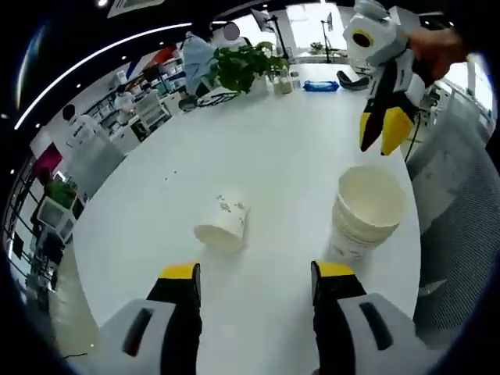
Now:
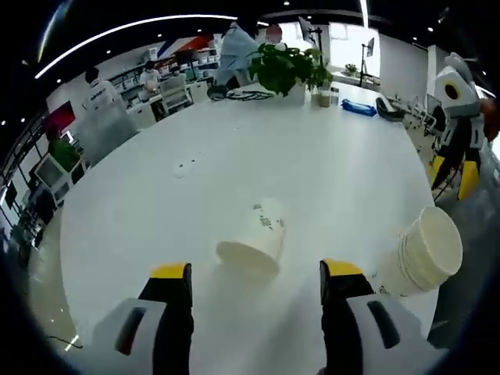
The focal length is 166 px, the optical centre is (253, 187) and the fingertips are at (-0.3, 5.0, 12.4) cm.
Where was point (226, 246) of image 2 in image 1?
[199, 229]
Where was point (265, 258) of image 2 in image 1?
[227, 234]
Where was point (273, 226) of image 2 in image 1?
[231, 209]
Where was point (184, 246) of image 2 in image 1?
[180, 247]
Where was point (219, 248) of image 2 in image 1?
[196, 231]
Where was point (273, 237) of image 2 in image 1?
[232, 217]
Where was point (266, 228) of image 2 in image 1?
[225, 211]
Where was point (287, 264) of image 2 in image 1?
[254, 241]
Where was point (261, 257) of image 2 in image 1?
[224, 233]
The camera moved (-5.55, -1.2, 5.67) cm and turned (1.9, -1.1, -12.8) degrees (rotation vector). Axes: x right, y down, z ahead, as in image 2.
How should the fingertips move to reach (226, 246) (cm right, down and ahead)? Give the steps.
Match in image 1: (199, 229)
Lens distortion: too large to triangulate
Depth by eye ≈ 16.4 cm
Right of the camera ≈ -2.9 cm
Down from the camera ≈ 6.2 cm
From the fingertips = (right, down, depth) - fingertips = (-2.9, 6.2, 16.4) - (-0.3, 5.0, 12.4) = (-2.6, 1.2, 4.0) cm
Between the fingers? no
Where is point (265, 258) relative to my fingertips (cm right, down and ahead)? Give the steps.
Match in image 1: (227, 234)
Lens distortion: too large to triangulate
Depth by eye ≈ 16.5 cm
Right of the camera ≈ 1.2 cm
Down from the camera ≈ 7.6 cm
From the fingertips = (right, down, depth) - fingertips = (1.2, 7.6, 16.5) - (-0.3, 5.0, 12.4) = (1.5, 2.6, 4.1) cm
Between the fingers? no
